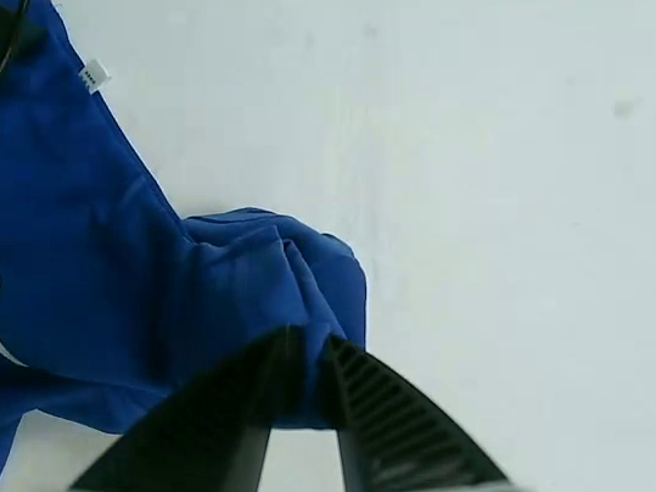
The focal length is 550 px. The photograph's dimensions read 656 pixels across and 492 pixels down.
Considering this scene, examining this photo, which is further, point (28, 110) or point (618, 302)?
point (618, 302)

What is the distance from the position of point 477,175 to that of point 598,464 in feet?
0.55

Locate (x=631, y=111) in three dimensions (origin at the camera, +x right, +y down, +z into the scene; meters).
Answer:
(0.191, -0.085, 0.347)

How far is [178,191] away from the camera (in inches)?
10.98

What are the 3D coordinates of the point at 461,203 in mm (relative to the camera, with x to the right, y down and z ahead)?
(75, -24, 308)

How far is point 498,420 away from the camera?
27.8 cm

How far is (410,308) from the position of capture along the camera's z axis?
0.29m

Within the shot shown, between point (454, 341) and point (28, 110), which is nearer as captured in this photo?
point (28, 110)

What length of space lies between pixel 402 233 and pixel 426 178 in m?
0.04

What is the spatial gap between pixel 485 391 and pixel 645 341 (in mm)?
103

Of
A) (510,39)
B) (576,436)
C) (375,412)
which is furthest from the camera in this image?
(510,39)

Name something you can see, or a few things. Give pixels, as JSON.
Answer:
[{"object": "bunched blue sleeve", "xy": [287, 262]}]

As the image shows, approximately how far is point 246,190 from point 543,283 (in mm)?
171

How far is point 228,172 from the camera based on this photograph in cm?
28.7

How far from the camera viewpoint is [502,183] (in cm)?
31.6

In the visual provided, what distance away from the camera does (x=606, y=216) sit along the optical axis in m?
0.32

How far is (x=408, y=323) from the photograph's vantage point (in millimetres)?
283

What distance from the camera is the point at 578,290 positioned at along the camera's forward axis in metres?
0.31
